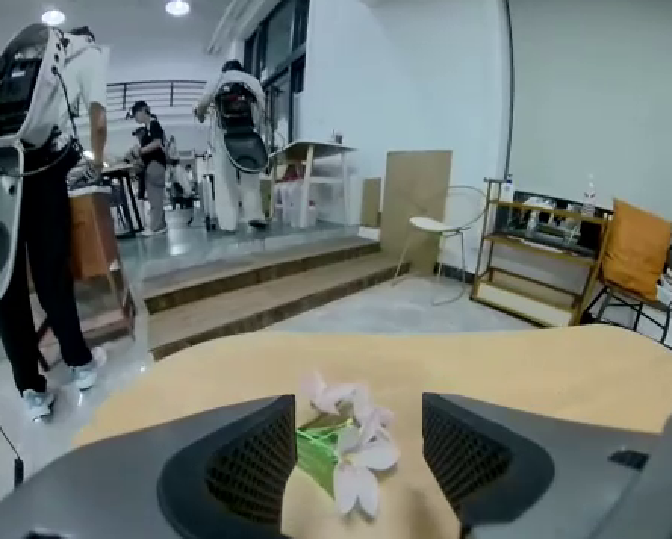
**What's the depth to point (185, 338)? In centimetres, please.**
Depth: 90.2 centimetres.

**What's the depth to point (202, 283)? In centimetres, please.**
Depth: 122.1 centimetres.

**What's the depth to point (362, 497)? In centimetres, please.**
Depth: 11.4 centimetres.

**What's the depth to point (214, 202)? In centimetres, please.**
Depth: 217.9 centimetres.

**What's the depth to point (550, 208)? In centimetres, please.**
Depth: 88.2 centimetres.

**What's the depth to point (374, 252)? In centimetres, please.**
Depth: 204.5 centimetres.

